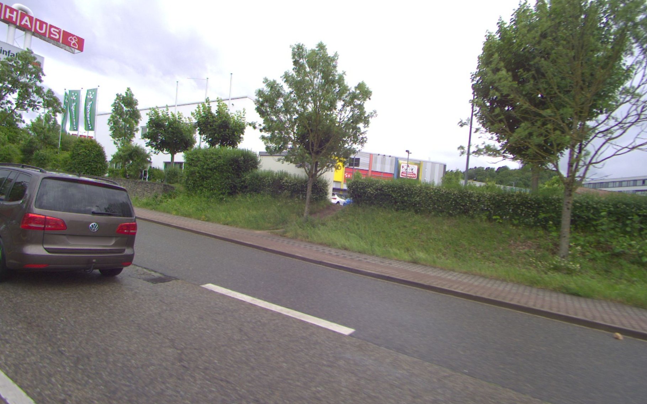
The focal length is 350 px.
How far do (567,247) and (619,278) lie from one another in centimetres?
169

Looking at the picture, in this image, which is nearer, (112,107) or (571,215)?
(571,215)

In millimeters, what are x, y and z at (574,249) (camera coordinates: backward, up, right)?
(-9955, -1296, 7086)

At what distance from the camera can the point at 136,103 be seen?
100 feet

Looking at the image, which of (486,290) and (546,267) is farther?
(546,267)

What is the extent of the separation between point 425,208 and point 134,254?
40.8 feet

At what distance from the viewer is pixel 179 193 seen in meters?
22.9

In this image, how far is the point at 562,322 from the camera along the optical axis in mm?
6565

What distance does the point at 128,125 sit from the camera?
29690 millimetres

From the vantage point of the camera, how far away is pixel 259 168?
21.3 metres

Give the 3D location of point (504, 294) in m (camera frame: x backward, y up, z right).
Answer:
(-8.04, -2.05, 4.17)

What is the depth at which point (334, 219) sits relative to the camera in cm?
1598

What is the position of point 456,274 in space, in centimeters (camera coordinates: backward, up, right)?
(-1011, -200, 384)

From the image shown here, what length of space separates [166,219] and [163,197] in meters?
5.85

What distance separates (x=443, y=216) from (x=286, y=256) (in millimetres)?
7583

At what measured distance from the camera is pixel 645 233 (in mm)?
11323

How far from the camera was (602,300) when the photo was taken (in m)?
8.63

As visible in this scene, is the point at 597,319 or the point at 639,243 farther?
the point at 639,243

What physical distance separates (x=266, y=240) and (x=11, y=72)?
12.5 m

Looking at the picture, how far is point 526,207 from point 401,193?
15.7ft

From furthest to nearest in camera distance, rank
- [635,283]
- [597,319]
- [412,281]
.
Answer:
1. [635,283]
2. [412,281]
3. [597,319]

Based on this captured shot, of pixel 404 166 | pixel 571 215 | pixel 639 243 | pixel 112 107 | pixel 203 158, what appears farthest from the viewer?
pixel 404 166

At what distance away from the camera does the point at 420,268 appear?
10374mm
